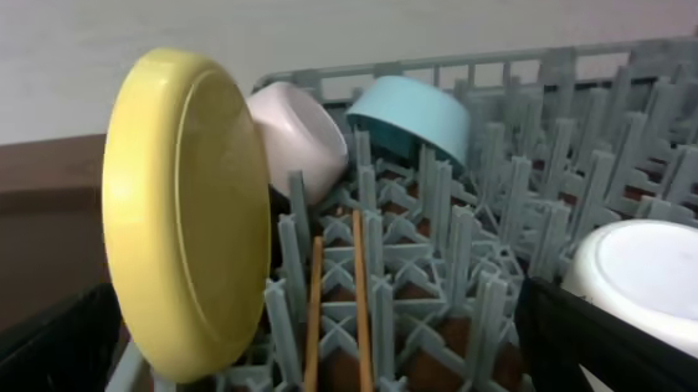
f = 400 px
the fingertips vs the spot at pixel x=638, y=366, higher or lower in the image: higher
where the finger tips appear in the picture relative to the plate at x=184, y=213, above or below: below
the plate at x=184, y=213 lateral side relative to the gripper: left
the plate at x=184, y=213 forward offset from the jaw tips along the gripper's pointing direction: 7.2 cm
